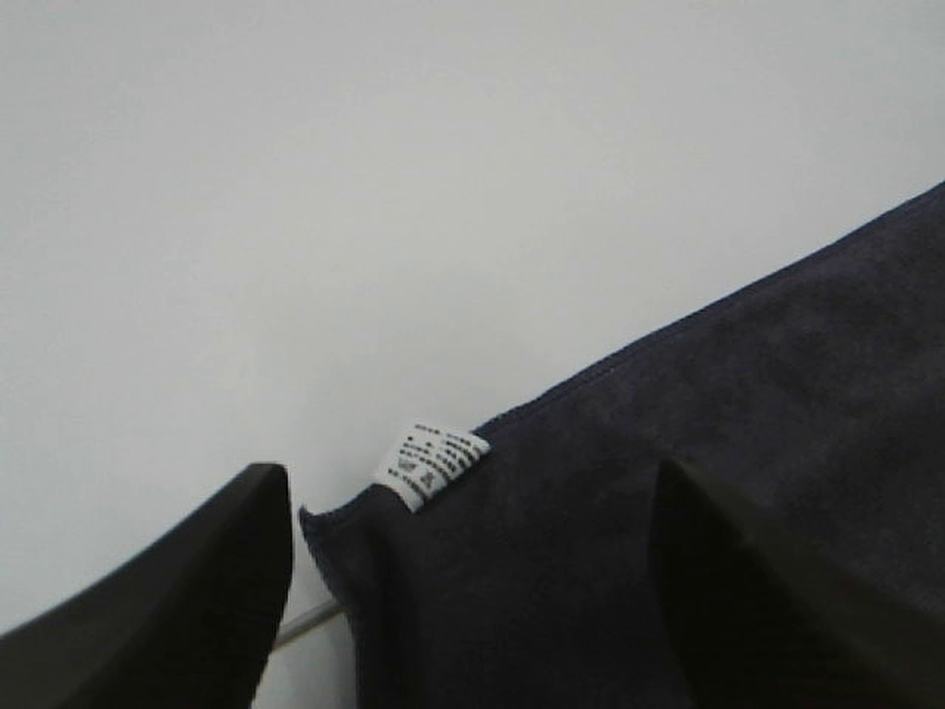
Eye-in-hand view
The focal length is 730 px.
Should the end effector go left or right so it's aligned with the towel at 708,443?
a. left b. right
b
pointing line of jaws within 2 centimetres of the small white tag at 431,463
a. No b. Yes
a
